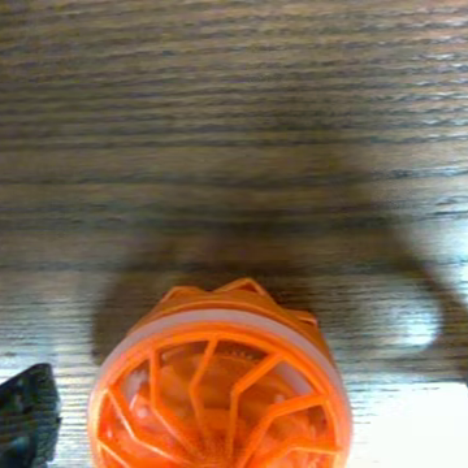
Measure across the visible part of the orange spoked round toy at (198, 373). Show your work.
True size ≈ 4.5 cm
Edge pixels: (102, 373), (337, 373)
Size in the image = 337 - 102 = 235 px
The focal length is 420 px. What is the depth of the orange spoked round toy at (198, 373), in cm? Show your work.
Distance = focal length × true size / size in the image = 420 × 4.5 / 235 = 8.0 cm
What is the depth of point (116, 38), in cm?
8.8
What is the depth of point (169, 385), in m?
0.078
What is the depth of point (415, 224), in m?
0.093
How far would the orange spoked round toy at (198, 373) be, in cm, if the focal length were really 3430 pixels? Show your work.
Distance = focal length × true size / size in the image = 3430 × 4.5 / 235 = 65.7 cm
